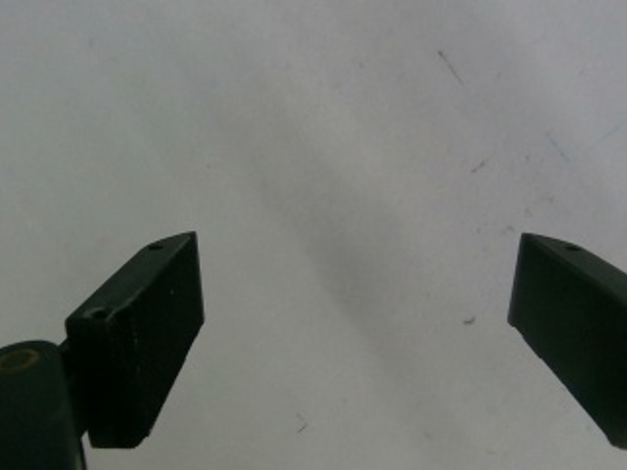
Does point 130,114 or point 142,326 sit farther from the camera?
point 130,114

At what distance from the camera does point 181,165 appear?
approximately 16.9 cm

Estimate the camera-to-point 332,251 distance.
approximately 17.1 cm

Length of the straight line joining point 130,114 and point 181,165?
approximately 2.8 cm

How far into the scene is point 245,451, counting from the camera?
approximately 18.4 cm

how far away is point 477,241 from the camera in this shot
approximately 16.8 cm

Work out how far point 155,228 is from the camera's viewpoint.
approximately 17.3 cm

